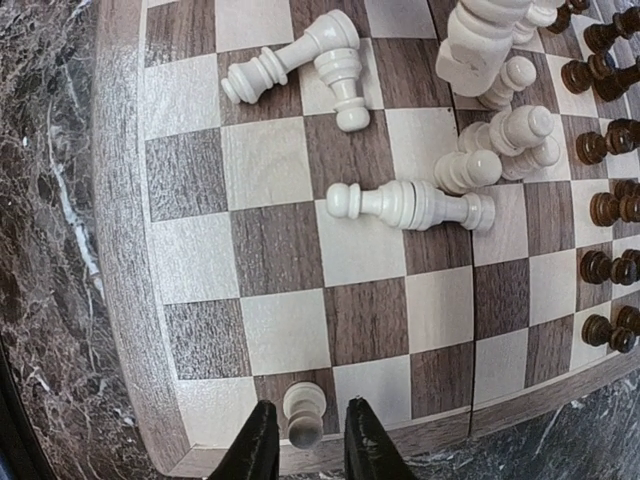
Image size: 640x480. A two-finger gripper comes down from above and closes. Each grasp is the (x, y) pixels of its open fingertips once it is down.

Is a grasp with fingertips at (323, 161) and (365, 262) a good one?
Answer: Yes

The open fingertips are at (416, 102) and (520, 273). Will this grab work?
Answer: Yes

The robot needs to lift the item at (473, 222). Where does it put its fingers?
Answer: [[377, 264], [499, 95]]

